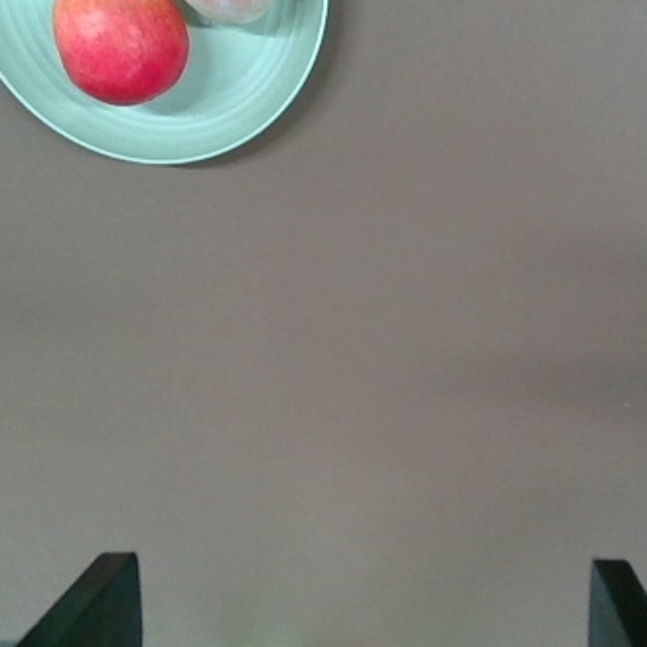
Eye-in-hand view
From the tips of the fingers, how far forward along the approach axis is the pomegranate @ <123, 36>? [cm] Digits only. 25
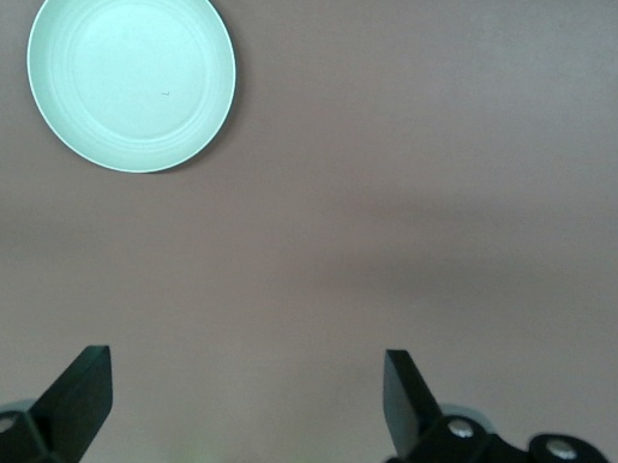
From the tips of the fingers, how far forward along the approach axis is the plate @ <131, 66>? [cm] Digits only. 39
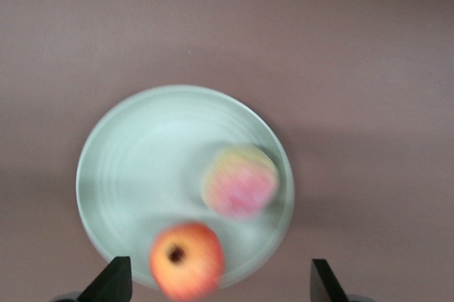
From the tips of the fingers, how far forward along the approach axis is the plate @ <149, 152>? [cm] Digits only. 18
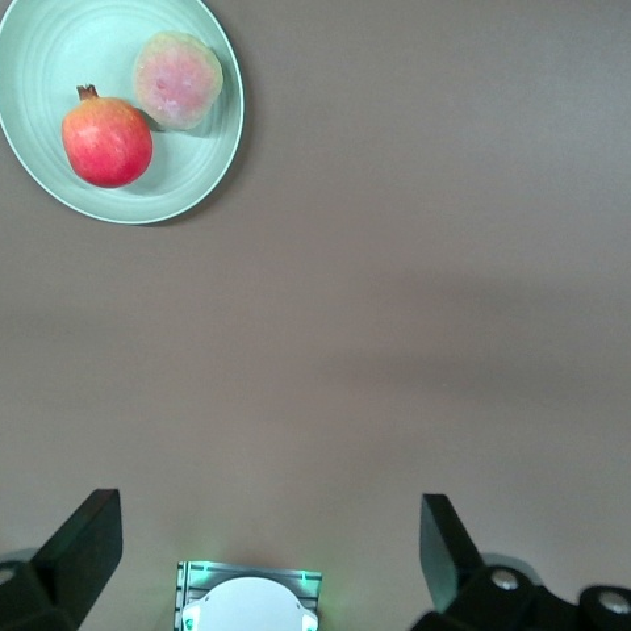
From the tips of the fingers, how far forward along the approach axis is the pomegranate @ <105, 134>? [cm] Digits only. 24
